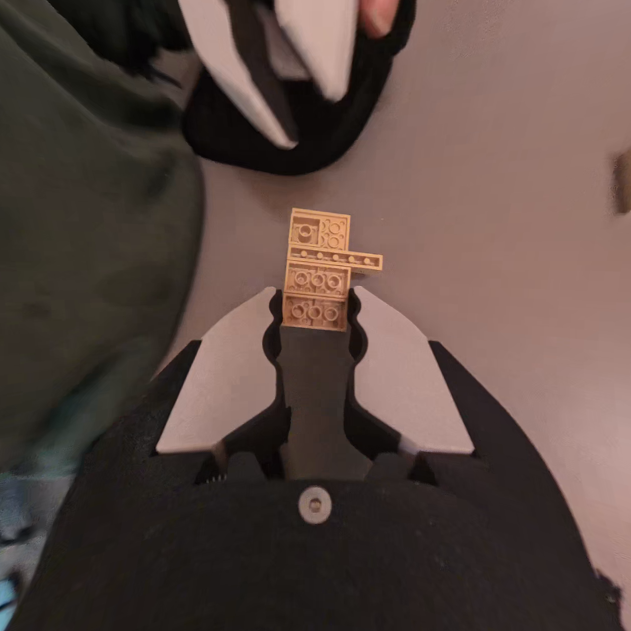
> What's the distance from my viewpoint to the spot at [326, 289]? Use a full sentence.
The z-distance from the camera to the spot at [326, 289] is 5.4 inches.
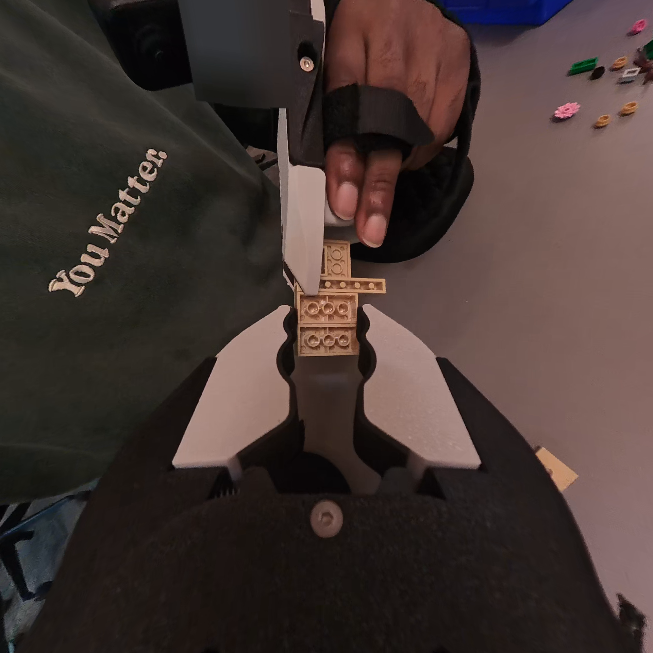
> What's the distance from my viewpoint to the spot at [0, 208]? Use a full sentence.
The z-distance from the camera to the spot at [0, 208] is 5.9 inches.
